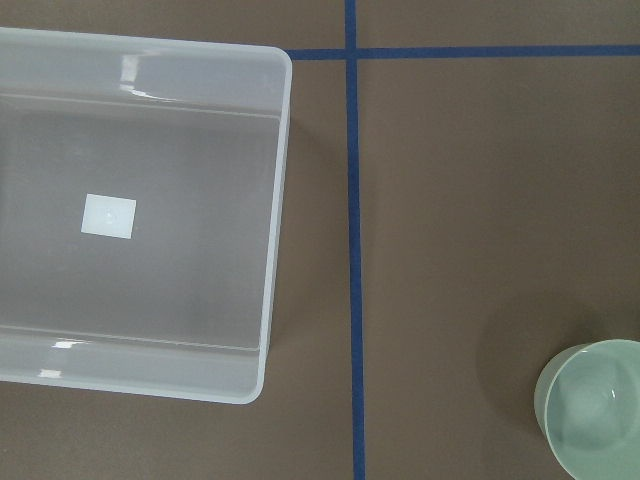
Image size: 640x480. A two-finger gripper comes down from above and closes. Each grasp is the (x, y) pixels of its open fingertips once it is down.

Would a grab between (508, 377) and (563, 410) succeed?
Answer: Yes

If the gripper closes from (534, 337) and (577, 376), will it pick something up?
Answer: Yes

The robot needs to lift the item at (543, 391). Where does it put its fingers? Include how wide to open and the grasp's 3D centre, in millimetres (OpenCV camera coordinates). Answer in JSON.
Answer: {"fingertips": [[518, 359], [568, 381]], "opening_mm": 46, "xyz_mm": [190, 109, 396]}

